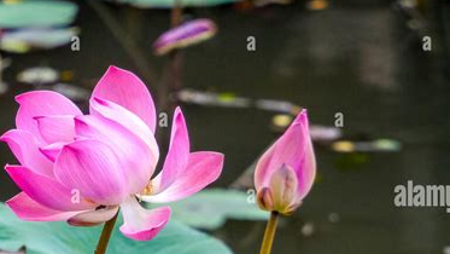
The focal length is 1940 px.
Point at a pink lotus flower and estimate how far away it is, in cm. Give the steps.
Position in the image: (103, 157)
Edges: (1, 138), (221, 169)
Apparent size = √((221 - 1)² + (169 - 138)²) = 222 px
Real size ≈ 18.1 cm
Depth = focal length × real size / apparent size = 1940 × 18.1 / 222 = 158.2 cm
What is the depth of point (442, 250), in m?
3.20
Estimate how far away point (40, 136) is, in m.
1.59
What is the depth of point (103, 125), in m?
1.56
